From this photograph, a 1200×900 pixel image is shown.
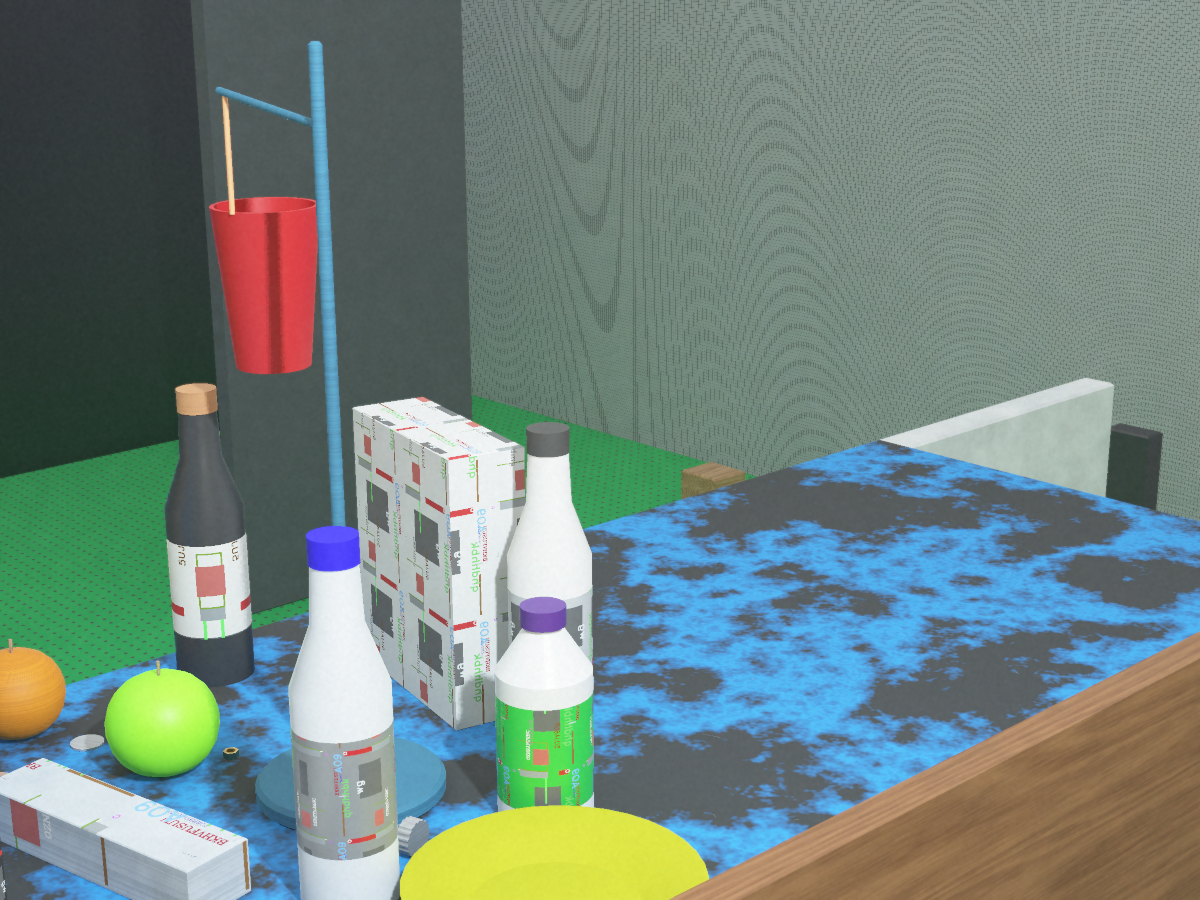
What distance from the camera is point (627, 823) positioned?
3.673ft

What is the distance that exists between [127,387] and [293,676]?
4.052 m

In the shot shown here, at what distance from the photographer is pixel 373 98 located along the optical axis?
3697 mm

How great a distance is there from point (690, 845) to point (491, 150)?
4300mm

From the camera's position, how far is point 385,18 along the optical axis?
3.677 meters

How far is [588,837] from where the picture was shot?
1118 mm

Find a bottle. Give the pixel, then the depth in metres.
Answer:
(207,550), 1.341 metres

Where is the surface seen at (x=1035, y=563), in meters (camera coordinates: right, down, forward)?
(0.400, 0.104, 1.628)

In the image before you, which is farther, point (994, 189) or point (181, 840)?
point (994, 189)

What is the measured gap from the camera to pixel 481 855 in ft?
3.608

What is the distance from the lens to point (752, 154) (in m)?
4.474

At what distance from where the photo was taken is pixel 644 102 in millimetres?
4719

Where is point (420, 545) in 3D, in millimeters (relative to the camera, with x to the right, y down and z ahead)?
(-132, 70, 1300)

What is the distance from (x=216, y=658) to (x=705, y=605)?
421 mm

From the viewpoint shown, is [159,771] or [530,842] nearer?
[530,842]

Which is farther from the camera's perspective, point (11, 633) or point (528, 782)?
point (11, 633)

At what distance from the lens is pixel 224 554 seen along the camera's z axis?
4.421ft

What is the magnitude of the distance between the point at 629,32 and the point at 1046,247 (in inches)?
54.43
